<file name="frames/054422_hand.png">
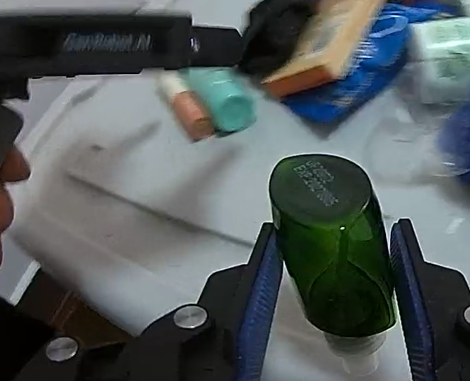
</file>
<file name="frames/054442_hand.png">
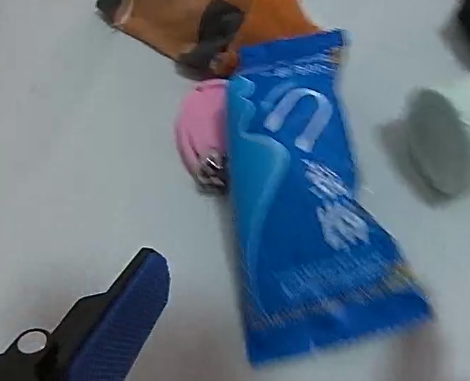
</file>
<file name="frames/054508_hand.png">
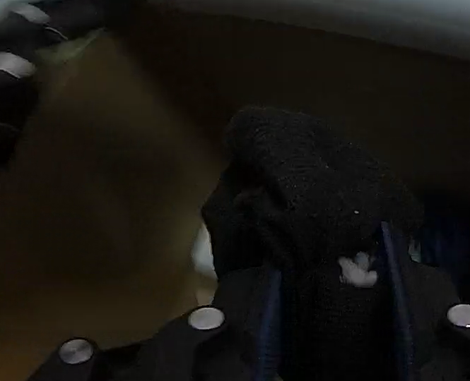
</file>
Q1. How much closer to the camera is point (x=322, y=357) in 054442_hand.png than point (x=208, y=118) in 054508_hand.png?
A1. 31.1 centimetres.

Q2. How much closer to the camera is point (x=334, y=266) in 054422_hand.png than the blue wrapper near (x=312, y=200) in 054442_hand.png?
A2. 3.0 centimetres.

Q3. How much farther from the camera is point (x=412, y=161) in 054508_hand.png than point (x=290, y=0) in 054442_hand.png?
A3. 16.4 centimetres.

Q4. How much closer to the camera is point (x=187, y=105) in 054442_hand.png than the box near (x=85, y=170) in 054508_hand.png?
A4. 14.7 centimetres.

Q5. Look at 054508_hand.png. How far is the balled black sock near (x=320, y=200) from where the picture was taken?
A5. 10.6 centimetres.

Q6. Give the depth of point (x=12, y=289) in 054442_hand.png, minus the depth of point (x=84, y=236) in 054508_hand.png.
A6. -19.5 centimetres.

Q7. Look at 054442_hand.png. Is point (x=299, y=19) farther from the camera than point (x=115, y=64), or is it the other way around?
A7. Point (x=115, y=64).

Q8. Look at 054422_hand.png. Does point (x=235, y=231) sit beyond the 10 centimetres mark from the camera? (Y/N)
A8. Y.

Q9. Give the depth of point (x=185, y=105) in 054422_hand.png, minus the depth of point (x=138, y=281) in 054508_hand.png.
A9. -14.9 centimetres.

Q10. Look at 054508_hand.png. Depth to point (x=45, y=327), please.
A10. 35.0 centimetres.

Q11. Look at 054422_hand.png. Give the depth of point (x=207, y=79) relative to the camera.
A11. 29.8 centimetres.

